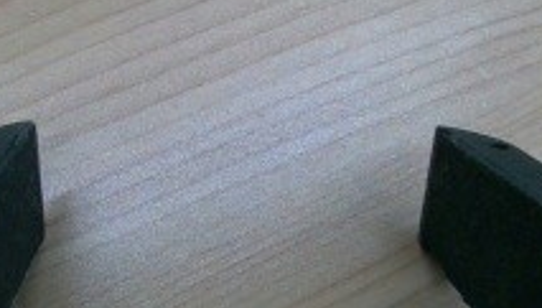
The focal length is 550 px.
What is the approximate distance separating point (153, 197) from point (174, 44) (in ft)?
0.123

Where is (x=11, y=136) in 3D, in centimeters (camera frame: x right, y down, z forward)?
(-4.0, -0.3, 8.0)

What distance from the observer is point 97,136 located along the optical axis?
11.3 centimetres

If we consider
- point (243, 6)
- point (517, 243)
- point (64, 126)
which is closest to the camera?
point (517, 243)

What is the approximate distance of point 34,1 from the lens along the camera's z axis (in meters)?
0.125

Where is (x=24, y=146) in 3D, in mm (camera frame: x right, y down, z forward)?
(-38, -1, 80)

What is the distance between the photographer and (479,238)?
0.086 meters

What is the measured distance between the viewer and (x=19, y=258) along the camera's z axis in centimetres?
7.9

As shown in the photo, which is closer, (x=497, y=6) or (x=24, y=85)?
(x=24, y=85)

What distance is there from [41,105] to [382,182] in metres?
0.074

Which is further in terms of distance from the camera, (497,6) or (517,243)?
(497,6)

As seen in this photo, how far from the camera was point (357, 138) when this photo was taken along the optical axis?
0.122m

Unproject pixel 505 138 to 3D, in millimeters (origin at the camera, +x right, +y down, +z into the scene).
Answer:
(49, -4, 127)

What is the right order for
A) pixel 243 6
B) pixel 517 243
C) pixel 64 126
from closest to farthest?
pixel 517 243 → pixel 64 126 → pixel 243 6

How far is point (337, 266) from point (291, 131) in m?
0.030

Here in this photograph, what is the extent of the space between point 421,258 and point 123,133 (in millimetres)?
64

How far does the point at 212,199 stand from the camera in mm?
112

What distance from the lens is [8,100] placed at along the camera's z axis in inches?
4.48

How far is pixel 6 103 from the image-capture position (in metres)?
0.113

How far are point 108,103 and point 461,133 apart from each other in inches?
2.75

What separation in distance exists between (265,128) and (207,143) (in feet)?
0.043

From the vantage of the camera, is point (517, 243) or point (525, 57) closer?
point (517, 243)

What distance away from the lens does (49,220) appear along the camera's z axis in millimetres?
105
